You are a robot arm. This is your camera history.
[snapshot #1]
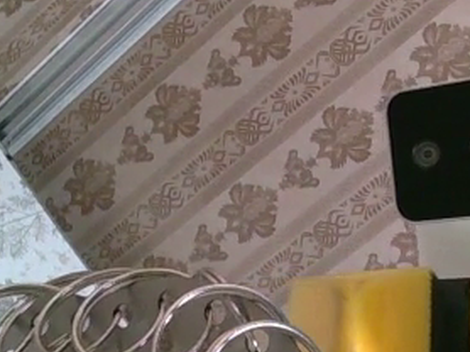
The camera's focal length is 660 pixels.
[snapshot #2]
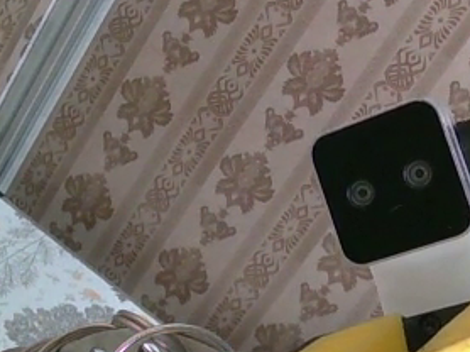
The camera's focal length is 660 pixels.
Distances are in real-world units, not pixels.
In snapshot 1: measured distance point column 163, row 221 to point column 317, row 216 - 18.1 cm.
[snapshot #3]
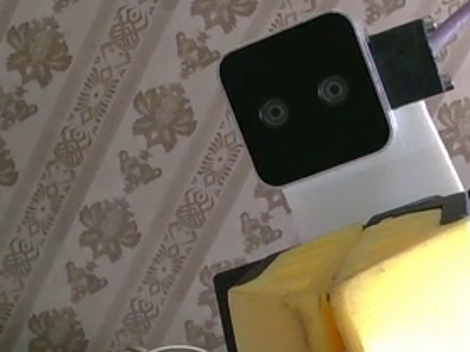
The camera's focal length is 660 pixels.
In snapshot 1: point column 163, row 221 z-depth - 77.2 cm.
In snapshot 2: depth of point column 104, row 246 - 80.3 cm.
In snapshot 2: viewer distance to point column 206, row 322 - 77.4 cm.
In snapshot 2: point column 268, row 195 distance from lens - 72.5 cm.
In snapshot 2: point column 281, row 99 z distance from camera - 70.3 cm.
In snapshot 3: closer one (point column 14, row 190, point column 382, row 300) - Point column 382, row 300.
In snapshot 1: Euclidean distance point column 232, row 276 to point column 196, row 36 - 27.1 cm.
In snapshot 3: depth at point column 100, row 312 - 73.7 cm.
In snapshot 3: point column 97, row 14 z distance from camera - 68.3 cm.
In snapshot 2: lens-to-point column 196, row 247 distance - 76.3 cm.
